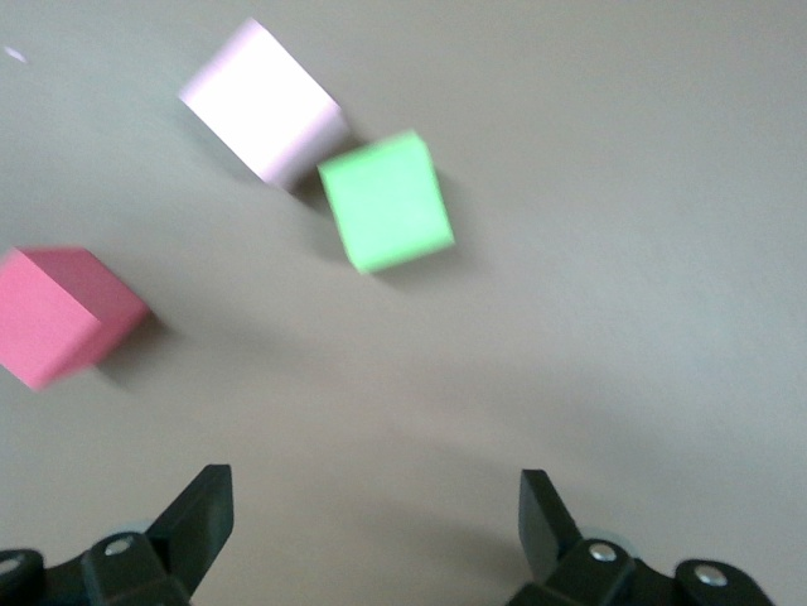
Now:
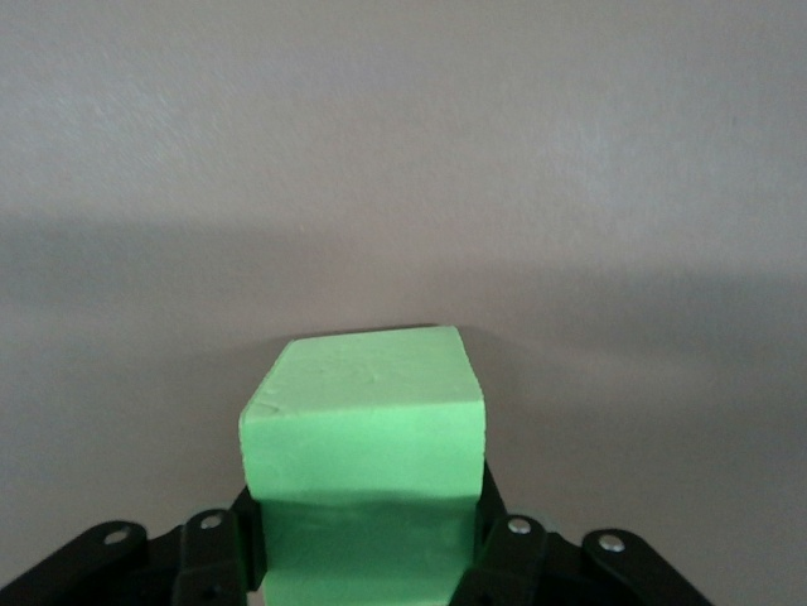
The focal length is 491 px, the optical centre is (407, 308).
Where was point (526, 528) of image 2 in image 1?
on the gripper
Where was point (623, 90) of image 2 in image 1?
[713, 352]
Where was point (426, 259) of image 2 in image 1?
[601, 401]
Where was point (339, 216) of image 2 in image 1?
[569, 370]
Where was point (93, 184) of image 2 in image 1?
[462, 321]
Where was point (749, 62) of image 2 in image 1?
[770, 357]
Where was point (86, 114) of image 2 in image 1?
[472, 290]
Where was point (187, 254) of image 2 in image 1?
[492, 365]
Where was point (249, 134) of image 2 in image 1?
[542, 321]
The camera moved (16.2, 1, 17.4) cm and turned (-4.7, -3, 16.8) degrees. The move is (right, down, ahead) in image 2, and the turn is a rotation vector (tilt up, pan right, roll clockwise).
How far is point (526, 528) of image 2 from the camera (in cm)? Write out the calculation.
In image 1: it moves with the camera, so can't triangulate
Depth by eye ≈ 11.3 cm
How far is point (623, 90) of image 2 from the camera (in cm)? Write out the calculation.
In image 1: (713, 352)
Lens distortion: small
With the camera's turn undone = (713, 352) rotated by (4.7, 3, -16.8) degrees = (744, 215)
Shift in y = 215 - 90 = 125 px
Pixels from centre = 215 - 308 = -93 px
Depth = (focal length × move down - pixels from centre × move ahead) / shift = (491 × 1 - (-93) × 17.4) / 125 = (491 - (-1618.2)) / 125 = 2109.2 / 125 = 16.9 cm
